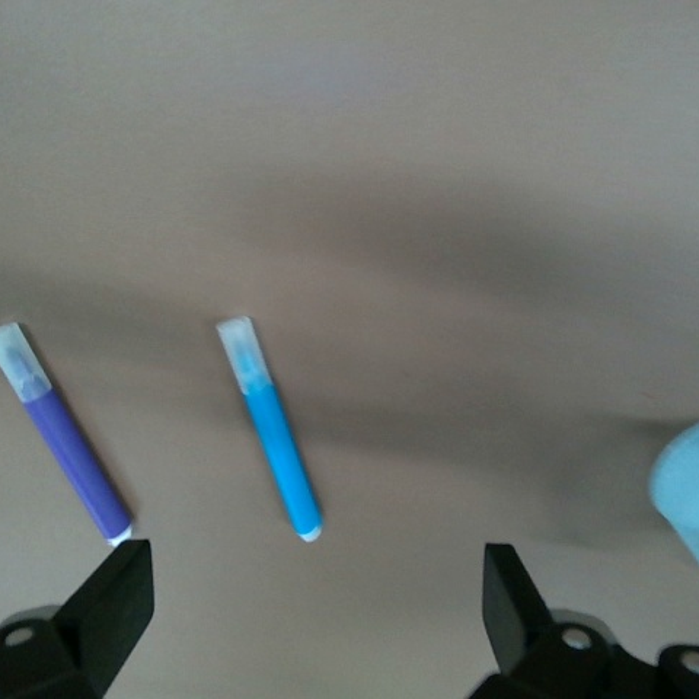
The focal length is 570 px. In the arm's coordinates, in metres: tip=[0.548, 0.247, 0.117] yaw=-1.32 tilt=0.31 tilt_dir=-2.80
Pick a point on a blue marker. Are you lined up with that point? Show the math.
Blue marker: pixel (6, 342)
Spot straight below the gripper: (329, 368)
Offset right in the image: about -0.149 m
Offset up in the image: about 0.021 m
Image right, in the arm's axes = (cos(yaw), sin(yaw)) = (cos(-1.32), sin(-1.32)) = (0.248, -0.969)
Image up, in the arm's axes = (-sin(yaw), cos(yaw)) = (0.969, 0.248)
Move = offset right * image right + offset up * image up = -0.149 * (0.248, -0.969) + 0.021 * (0.969, 0.248) = (-0.017, 0.150) m
New position = tip + move = (0.548, 0.247) + (-0.017, 0.150) = (0.531, 0.397) m
Distance to move = sqrt((-0.017)^2 + 0.150^2) = 0.151 m
Lined up (within 0.02 m)? 0.151 >= 0.02, so no
